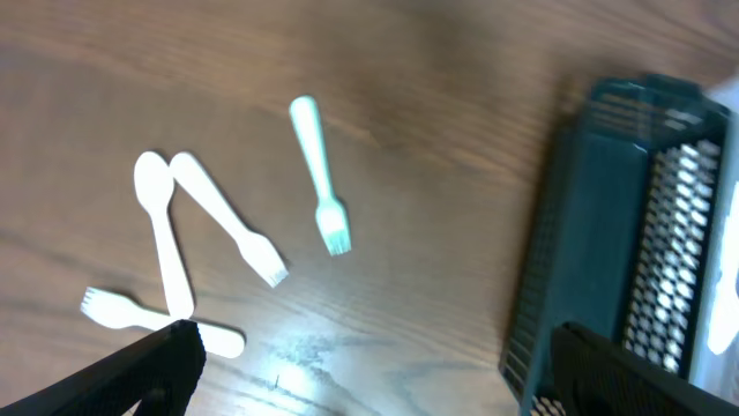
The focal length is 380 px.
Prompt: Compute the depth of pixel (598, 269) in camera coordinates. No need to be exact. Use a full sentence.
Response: As far as I can tell, pixel (598, 269) is 373 millimetres from the camera.

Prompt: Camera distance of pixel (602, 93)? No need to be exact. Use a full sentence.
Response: From the viewpoint of this photo, pixel (602, 93) is 310 millimetres away.

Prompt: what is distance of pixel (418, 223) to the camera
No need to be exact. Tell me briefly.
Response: Looking through the camera, pixel (418, 223) is about 374 millimetres away.

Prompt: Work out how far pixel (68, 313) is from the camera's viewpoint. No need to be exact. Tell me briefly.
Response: The distance between the lens and pixel (68, 313) is 356 millimetres.

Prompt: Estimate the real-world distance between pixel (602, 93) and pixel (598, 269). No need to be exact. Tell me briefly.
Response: The distance of pixel (602, 93) from pixel (598, 269) is about 173 millimetres.

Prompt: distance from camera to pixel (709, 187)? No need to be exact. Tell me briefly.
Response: The distance from the camera to pixel (709, 187) is 304 millimetres.

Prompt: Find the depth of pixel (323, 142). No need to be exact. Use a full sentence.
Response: From where the picture was taken, pixel (323, 142) is about 376 millimetres away.

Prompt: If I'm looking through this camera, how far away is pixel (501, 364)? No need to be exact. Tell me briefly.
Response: Pixel (501, 364) is at a depth of 364 millimetres.

